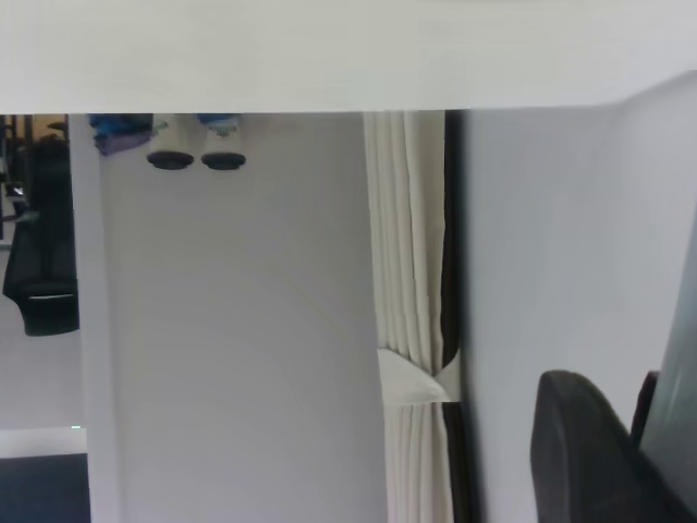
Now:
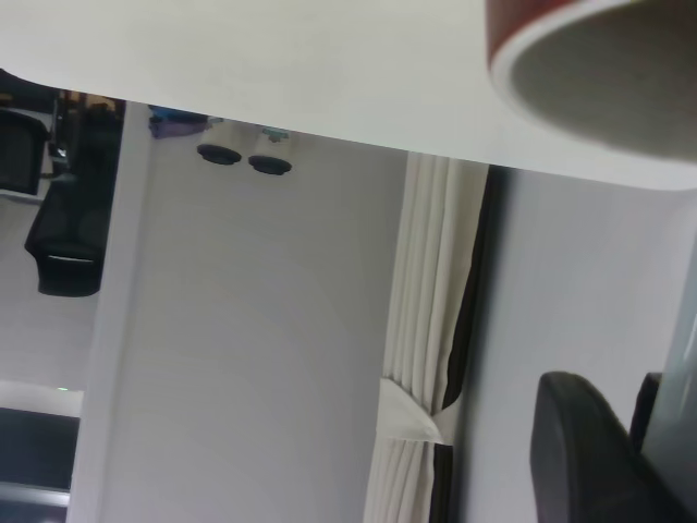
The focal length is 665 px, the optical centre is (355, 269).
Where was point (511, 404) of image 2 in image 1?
[507, 348]
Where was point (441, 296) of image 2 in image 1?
[420, 257]
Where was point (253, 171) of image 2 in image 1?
[208, 170]
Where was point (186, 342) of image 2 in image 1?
[177, 353]
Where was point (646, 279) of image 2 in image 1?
[611, 195]
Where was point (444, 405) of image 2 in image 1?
[444, 364]
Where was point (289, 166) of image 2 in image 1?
[242, 158]
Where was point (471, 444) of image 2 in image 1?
[476, 399]
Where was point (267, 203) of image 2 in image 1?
[230, 199]
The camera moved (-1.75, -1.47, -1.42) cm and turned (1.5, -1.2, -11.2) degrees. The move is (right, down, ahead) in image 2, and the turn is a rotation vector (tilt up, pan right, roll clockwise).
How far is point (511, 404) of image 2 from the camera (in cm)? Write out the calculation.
Same point in image 1: (507, 348)
Lens distortion: small
With the camera's turn undone = (507, 348) rotated by (-1.5, 1.2, 11.2) degrees = (502, 396)
Disparity in x = 502 - 511 = -9 px, too small to triangulate
Depth: about 105.8 cm
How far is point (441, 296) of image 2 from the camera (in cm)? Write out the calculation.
Same point in image 1: (420, 257)
Lens distortion: small
With the camera's turn undone = (420, 257) rotated by (-1.5, 1.2, 11.2) degrees = (433, 289)
Disparity in x = 433 - 441 = -8 px, too small to triangulate
Depth: about 129.0 cm
